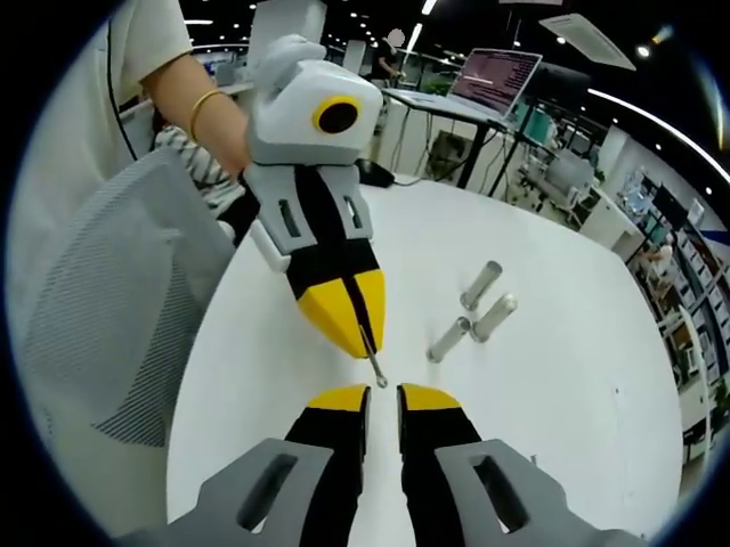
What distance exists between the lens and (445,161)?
88.49 inches

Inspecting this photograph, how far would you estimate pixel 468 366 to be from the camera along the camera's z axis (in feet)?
0.73

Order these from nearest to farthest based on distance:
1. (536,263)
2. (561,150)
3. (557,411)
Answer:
1. (557,411)
2. (536,263)
3. (561,150)

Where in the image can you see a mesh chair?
(104,296)

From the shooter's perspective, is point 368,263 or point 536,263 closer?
point 368,263

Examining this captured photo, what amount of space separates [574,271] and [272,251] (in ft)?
1.86

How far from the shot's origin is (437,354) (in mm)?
213

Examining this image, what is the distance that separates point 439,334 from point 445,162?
247.8cm

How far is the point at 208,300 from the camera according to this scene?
0.748 feet

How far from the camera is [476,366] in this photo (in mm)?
225

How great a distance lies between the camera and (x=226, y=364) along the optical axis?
17.6 centimetres

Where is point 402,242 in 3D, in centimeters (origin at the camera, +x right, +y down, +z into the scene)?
(3.6, -5.1, 33.0)

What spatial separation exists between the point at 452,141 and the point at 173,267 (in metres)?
2.47

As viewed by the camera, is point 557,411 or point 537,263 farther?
point 537,263

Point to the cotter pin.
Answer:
(374,364)

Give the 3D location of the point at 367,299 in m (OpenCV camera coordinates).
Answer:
(-0.005, 0.011, 0.135)

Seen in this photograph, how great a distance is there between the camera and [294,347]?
205 mm

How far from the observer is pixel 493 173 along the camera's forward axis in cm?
172.2

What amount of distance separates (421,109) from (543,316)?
1.463ft
